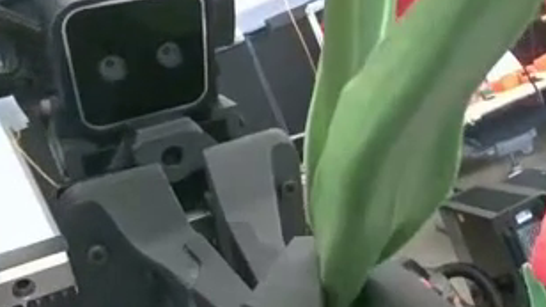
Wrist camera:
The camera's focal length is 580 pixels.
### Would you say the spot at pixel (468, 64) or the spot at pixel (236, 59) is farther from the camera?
The spot at pixel (236, 59)

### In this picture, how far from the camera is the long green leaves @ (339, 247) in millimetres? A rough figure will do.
88 millimetres

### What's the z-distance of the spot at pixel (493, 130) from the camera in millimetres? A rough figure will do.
3431 millimetres

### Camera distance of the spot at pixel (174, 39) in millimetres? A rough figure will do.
178 millimetres

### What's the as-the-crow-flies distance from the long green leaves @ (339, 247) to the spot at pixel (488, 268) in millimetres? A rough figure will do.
2433 millimetres

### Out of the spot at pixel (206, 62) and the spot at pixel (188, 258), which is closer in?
The spot at pixel (188, 258)

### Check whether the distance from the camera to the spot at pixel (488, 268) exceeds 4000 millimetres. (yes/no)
No

